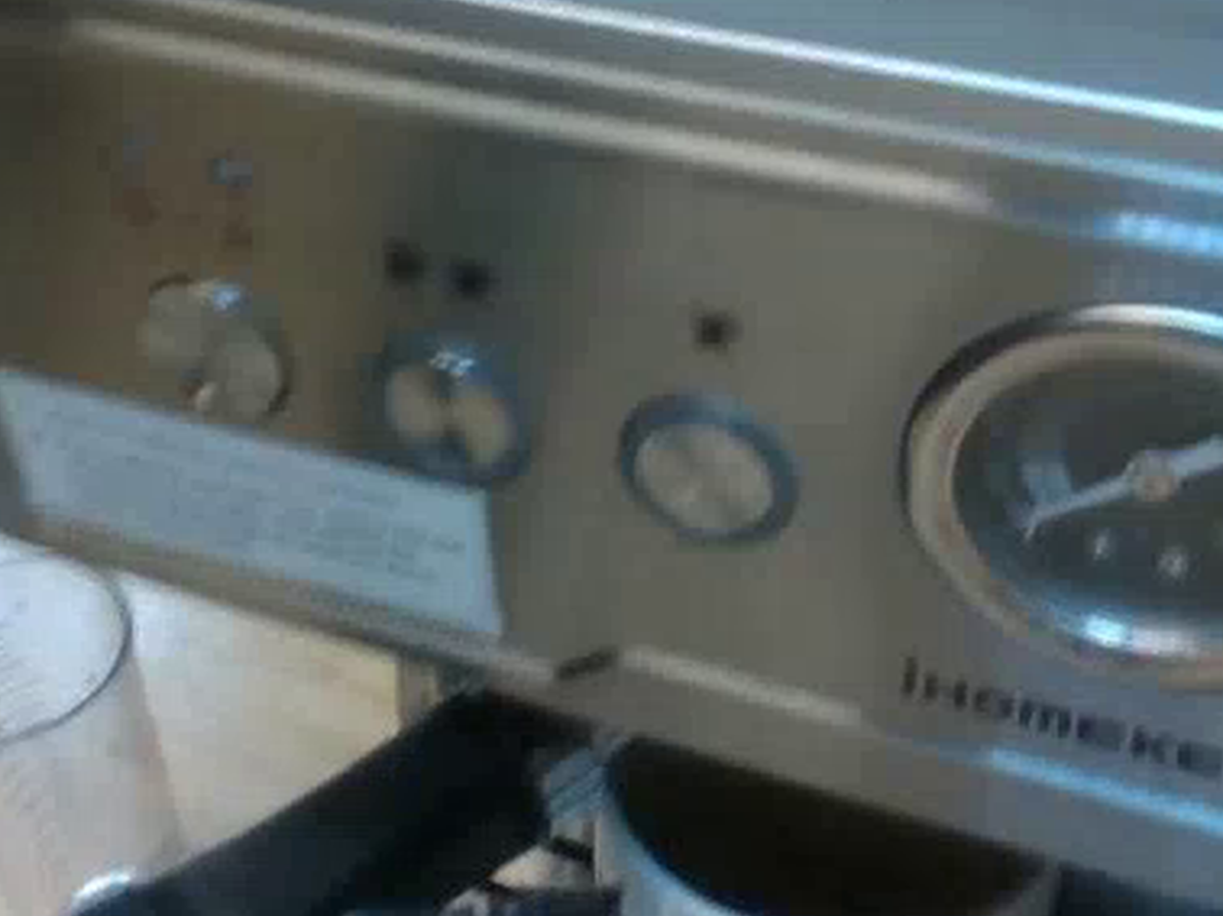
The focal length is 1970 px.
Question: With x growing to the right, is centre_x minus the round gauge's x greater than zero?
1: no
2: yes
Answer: 1: no

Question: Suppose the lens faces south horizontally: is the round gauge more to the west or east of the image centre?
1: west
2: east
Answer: 1: west

